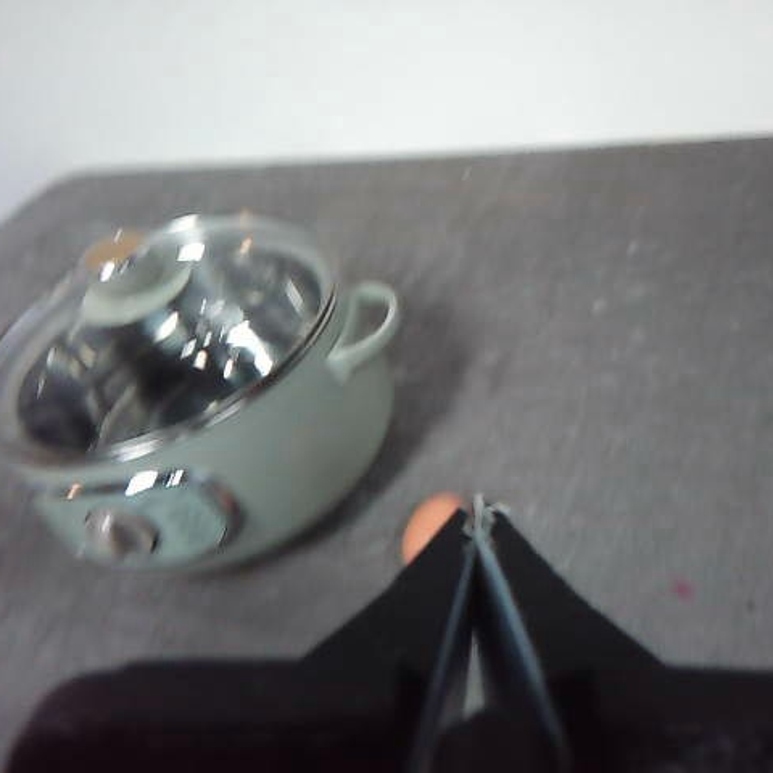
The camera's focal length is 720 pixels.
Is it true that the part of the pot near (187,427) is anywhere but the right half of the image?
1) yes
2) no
1)
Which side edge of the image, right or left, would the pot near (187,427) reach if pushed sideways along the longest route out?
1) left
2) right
2)
